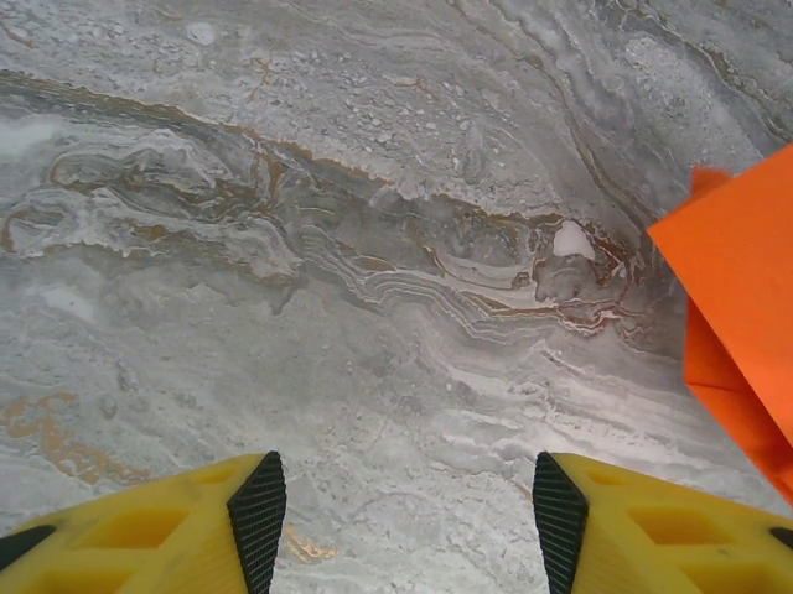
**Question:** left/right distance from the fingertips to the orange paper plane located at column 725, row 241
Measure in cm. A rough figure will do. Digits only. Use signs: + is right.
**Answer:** 11

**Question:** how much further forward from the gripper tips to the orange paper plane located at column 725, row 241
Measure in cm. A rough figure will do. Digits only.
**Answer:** 9

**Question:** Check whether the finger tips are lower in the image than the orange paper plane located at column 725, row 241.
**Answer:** yes

